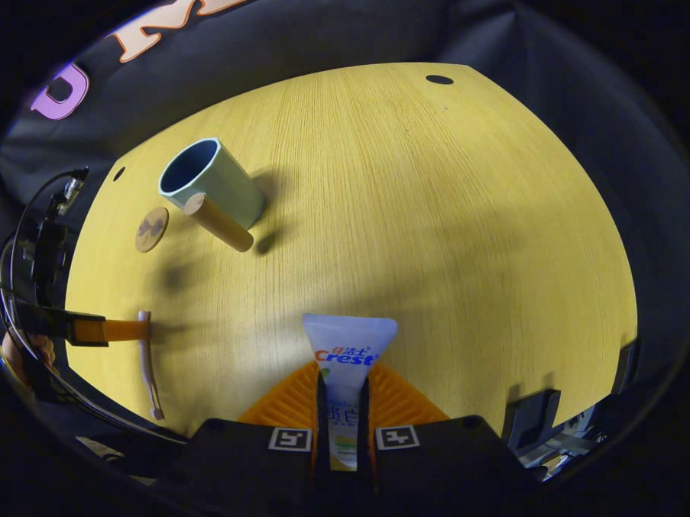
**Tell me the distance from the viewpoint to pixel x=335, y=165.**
10.5 inches

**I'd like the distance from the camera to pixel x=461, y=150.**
9.6 inches

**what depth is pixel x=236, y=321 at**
8.7 inches

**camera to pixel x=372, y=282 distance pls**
8.3 inches

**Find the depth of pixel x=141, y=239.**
11.5 inches

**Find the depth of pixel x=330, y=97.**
13.2 inches

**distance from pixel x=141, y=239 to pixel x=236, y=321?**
10.0 inches

